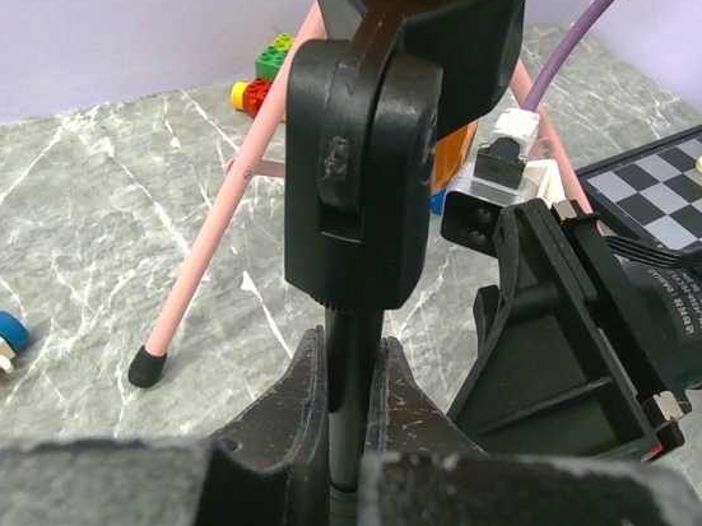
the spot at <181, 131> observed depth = 22.0 in
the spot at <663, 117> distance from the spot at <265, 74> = 18.6 in
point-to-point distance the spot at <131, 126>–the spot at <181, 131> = 1.9 in
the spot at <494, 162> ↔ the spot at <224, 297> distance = 9.6 in
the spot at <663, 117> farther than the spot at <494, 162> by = 15.4 in
